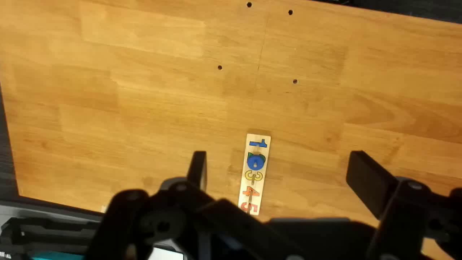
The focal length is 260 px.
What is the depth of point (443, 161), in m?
0.558
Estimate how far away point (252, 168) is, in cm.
62.3
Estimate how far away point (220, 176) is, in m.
0.649
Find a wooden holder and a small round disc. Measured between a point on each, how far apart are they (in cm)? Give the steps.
Wooden holder: at (257, 183), depth ~ 63.7 cm
Small round disc: at (250, 162), depth ~ 61.9 cm
Difference across the image ~ 5.6 cm
Depth difference = 63.7 - 61.9 = 1.8 cm
Total distance = sqrt(difference across the image**2 + depth difference**2) = sqrt(5.6**2 + 1.8**2) = 5.9 cm
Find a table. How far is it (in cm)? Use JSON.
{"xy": [144, 126], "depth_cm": 63.1}
